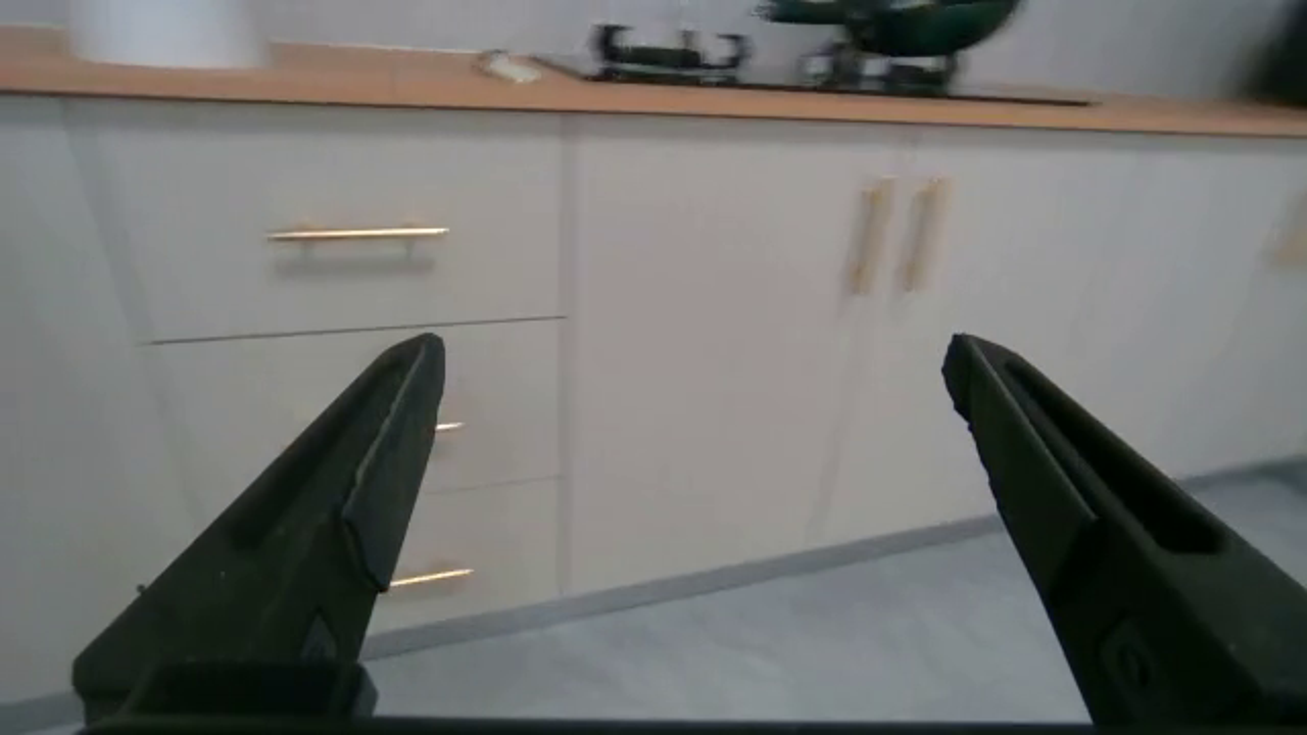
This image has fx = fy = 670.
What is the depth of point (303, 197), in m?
0.604
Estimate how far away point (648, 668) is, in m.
1.004
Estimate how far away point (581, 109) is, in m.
0.631
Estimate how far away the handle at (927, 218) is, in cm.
86.5
